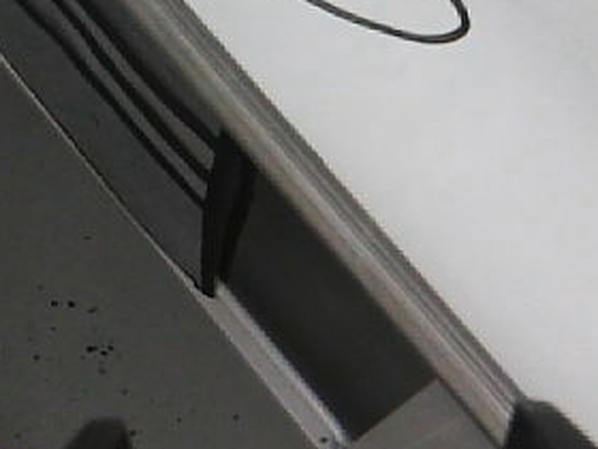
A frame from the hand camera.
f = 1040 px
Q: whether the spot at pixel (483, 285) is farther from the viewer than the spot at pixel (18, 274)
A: No
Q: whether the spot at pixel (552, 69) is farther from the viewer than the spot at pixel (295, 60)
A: No
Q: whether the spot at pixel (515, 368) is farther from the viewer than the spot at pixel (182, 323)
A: No
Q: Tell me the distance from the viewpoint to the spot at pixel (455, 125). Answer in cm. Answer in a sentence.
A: I'd estimate 31 cm.
